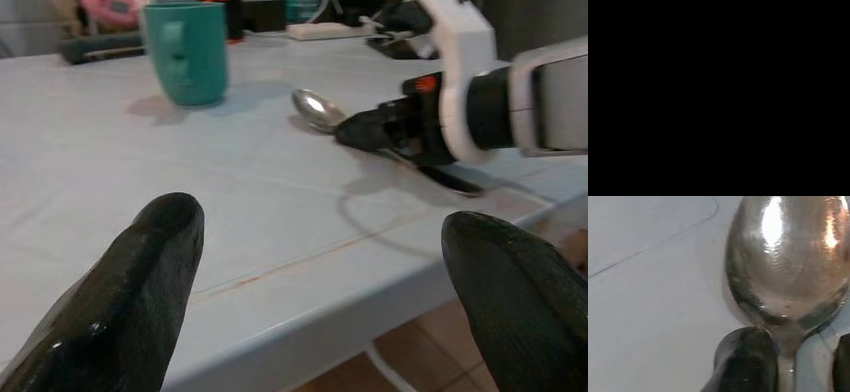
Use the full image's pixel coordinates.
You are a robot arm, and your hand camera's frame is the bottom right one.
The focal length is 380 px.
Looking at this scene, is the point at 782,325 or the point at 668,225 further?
the point at 668,225

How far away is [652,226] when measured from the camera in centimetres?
15.0

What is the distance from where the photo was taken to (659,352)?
11.2cm

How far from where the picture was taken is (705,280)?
0.126 meters

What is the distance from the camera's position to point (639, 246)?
0.470 ft

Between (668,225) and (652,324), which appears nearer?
(652,324)

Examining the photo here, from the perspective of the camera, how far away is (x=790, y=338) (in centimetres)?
11.2

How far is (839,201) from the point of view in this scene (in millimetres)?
121

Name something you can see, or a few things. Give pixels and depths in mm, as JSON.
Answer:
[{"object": "metal spoon", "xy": [789, 244], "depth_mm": 116}]

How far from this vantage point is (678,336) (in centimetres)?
11.4

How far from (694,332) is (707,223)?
0.163ft

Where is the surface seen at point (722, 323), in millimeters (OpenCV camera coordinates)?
(1, 9, 114)

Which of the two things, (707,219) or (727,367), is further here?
(707,219)

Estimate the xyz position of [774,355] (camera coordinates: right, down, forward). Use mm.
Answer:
(14, 15, 90)

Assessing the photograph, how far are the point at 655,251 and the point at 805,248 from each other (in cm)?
5.5

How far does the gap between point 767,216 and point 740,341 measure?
45 millimetres

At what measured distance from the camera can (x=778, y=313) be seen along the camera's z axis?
0.113 metres
